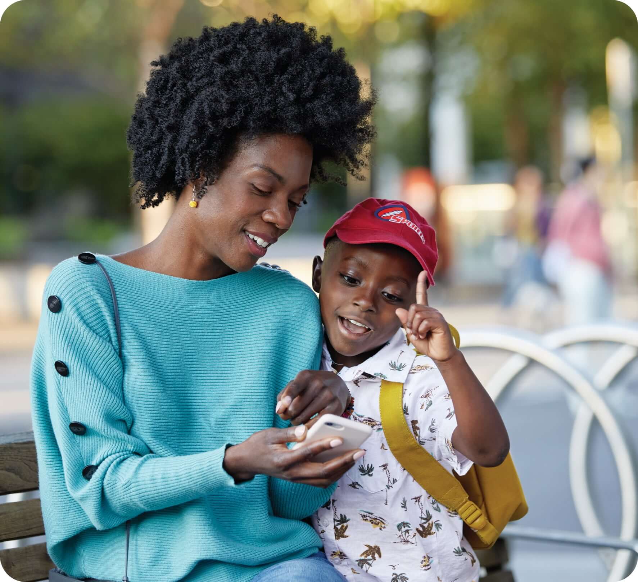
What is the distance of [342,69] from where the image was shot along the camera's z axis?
2.39 meters

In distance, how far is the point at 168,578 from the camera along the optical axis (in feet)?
6.90

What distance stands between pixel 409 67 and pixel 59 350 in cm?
1717

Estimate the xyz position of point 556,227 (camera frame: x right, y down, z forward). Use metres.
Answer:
(2.41, -0.64, 8.97)

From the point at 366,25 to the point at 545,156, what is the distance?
2833 centimetres

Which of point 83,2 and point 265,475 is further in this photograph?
point 83,2

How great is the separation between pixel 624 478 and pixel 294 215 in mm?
1972

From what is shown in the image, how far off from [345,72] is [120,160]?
24.5 metres

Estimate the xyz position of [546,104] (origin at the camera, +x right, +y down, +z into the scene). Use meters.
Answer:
(7.58, -6.24, 29.48)

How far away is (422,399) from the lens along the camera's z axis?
2244mm

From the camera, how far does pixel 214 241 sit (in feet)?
7.41

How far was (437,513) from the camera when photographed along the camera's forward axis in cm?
228

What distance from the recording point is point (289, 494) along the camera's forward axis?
225cm

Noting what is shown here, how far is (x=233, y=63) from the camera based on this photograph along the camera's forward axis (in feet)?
7.44

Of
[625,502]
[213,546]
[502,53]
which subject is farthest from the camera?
[502,53]

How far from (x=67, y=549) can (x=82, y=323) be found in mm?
596

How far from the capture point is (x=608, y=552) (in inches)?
142

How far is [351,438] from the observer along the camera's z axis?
1845 millimetres

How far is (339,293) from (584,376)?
5.18 ft

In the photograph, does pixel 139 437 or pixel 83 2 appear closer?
pixel 139 437

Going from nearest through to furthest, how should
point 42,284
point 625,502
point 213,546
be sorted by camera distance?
1. point 213,546
2. point 625,502
3. point 42,284

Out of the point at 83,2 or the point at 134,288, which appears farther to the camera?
the point at 83,2

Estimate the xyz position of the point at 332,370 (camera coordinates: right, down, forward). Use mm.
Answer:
(37, 219, 2416)
